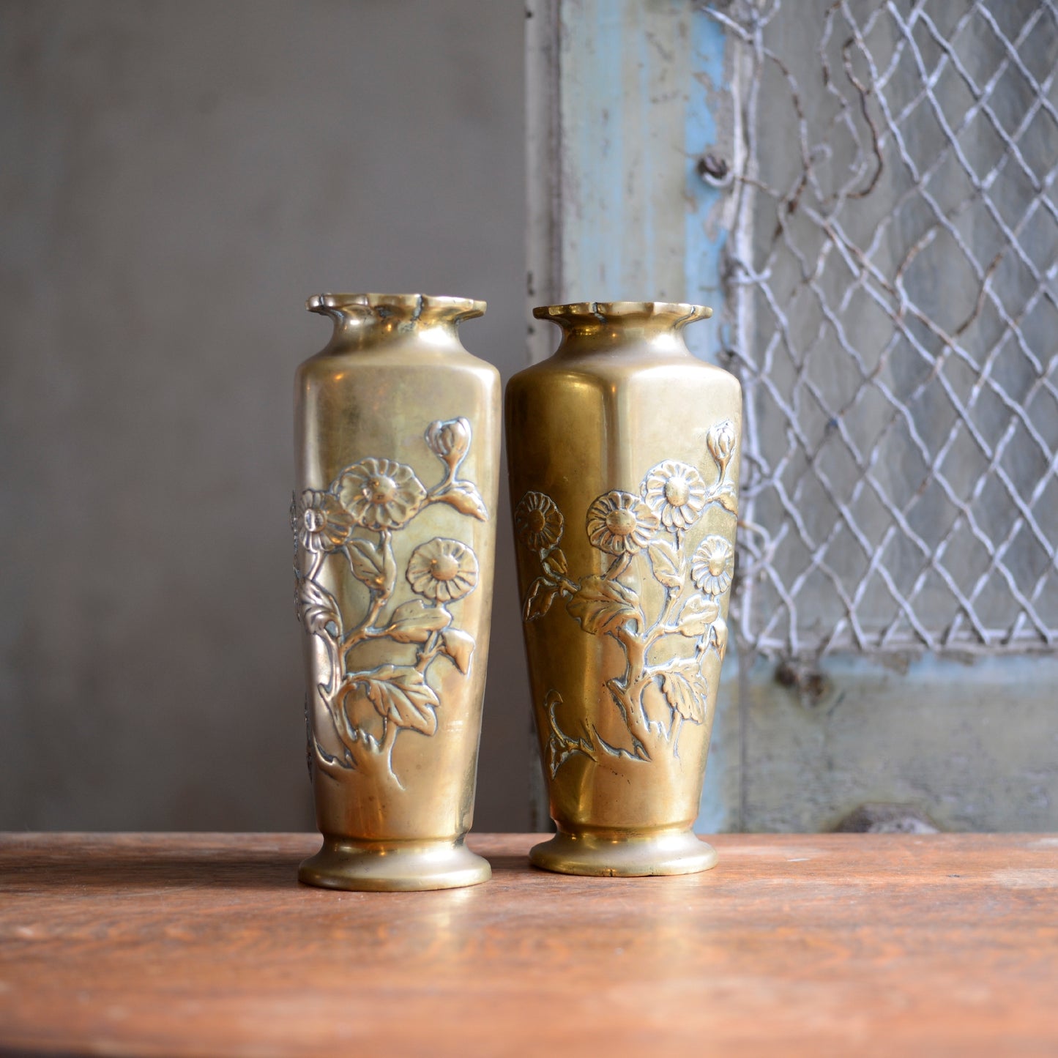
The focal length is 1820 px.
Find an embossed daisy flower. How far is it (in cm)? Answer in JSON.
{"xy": [380, 493], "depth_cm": 72.0}
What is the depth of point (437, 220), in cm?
99.6
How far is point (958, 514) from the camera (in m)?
0.95
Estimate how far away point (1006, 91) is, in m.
0.95
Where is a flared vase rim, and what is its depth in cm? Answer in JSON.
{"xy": [623, 312], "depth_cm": 76.5}
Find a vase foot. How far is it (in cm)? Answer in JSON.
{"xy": [392, 865], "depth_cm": 73.2}
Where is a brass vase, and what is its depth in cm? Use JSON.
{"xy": [394, 586], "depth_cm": 72.3}
